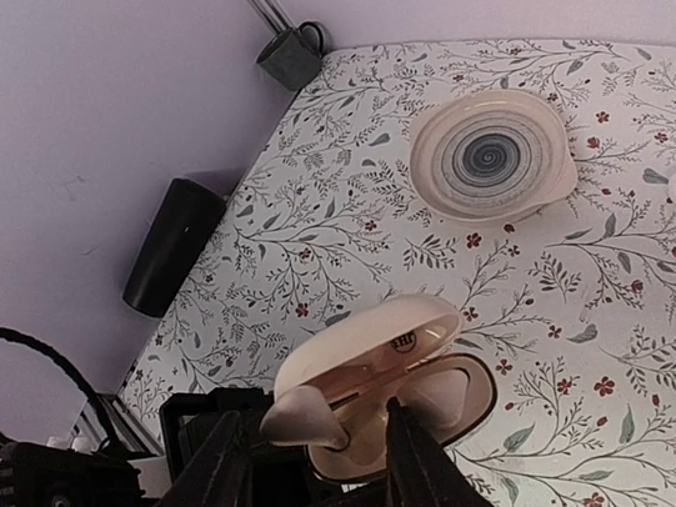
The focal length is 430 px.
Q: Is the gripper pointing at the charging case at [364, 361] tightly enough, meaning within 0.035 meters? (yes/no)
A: yes
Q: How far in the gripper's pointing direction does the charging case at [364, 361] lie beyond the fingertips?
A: 0.011 meters
